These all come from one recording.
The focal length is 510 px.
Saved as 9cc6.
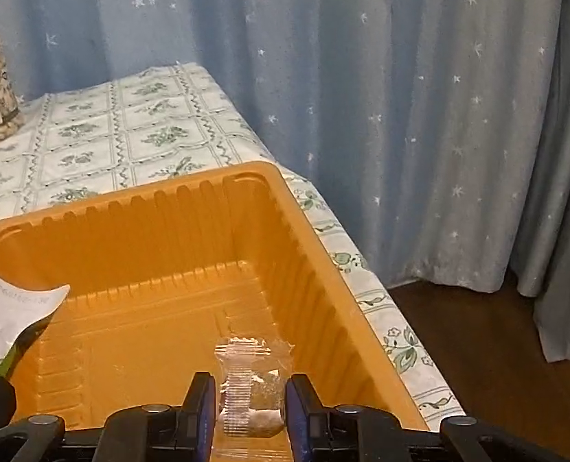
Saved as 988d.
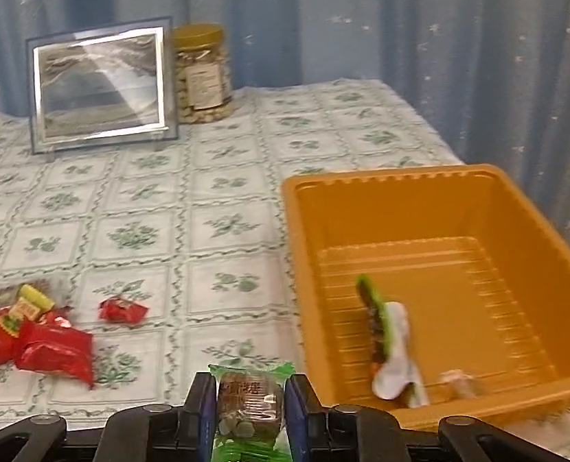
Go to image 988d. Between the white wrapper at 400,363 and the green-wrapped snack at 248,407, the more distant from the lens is the white wrapper.
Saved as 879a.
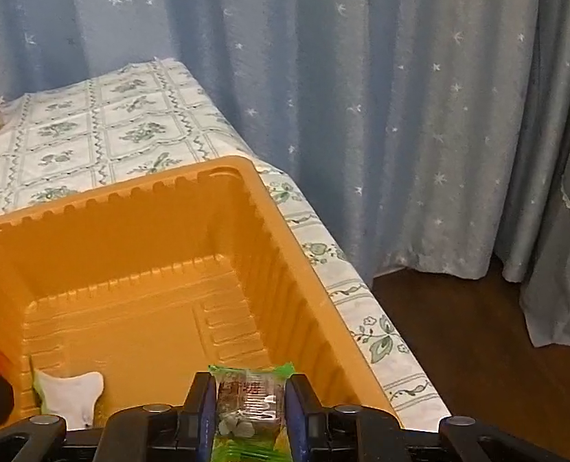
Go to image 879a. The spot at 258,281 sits 0.317 metres from the camera.
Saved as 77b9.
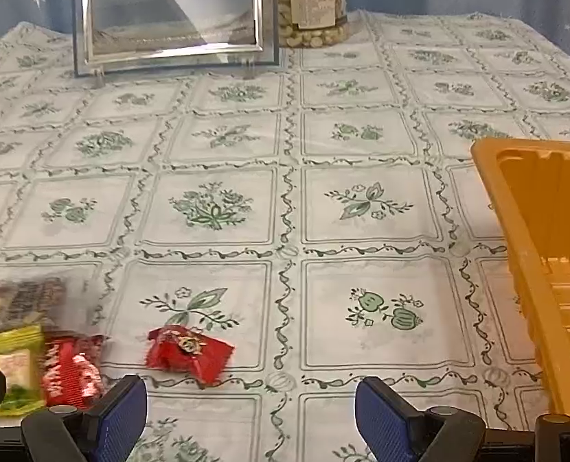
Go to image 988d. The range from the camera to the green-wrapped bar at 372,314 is 0.357 metres.
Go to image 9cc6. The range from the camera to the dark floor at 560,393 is 1.110 metres.
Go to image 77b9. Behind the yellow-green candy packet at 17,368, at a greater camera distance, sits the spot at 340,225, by 0.092 metres.
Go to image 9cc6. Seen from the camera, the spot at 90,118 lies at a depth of 0.616 metres.
